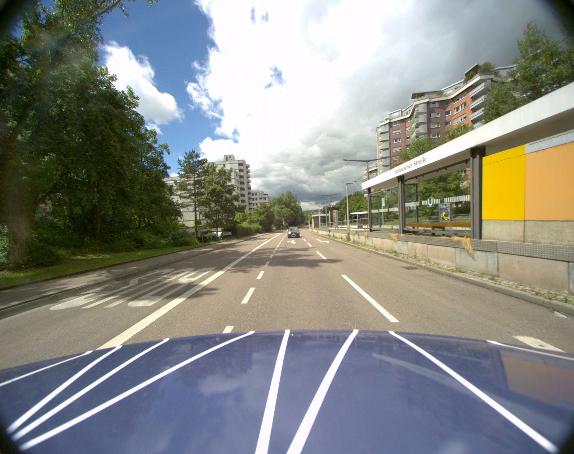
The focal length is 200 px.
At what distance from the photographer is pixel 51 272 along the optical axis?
7.43m

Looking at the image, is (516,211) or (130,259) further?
(130,259)

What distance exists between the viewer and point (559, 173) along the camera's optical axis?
11.8ft

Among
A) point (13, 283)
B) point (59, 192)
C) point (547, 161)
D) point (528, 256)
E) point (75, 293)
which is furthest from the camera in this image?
point (59, 192)

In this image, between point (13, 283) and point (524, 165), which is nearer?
point (524, 165)

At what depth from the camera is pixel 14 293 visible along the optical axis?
5.36 metres

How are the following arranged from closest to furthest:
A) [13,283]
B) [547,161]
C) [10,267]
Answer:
[547,161]
[13,283]
[10,267]

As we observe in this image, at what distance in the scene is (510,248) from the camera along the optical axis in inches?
175

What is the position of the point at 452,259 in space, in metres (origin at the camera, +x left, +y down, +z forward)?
(-4.94, 0.91, 6.04)

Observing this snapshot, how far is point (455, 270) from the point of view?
5962mm

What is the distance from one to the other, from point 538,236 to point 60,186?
52.6ft

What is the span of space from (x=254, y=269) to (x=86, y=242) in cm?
1276

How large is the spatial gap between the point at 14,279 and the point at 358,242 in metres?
15.9

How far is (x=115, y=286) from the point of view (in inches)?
246

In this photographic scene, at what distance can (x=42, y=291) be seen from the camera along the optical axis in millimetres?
5582

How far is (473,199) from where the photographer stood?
17.4 ft

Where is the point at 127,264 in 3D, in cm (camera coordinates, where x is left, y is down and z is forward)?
(732, 161, 920)

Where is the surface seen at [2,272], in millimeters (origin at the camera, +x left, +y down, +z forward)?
(10530, 1578, 7428)

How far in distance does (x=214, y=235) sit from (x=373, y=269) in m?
22.2

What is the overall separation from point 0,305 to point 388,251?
12.7 m

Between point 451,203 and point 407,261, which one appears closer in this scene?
point 451,203

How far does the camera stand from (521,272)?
167 inches

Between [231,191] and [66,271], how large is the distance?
19.5 meters
